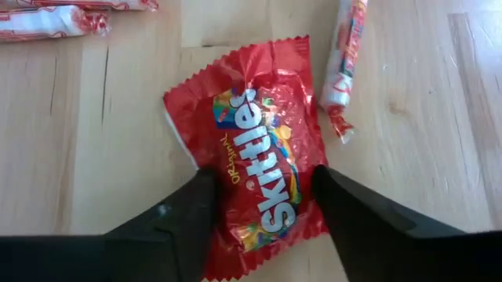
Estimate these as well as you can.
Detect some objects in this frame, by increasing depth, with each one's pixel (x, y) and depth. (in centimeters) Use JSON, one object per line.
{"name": "wrapped candy roll", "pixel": [336, 92], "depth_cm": 9.6}
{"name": "wrapped candy roll", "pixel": [41, 23], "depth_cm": 10.5}

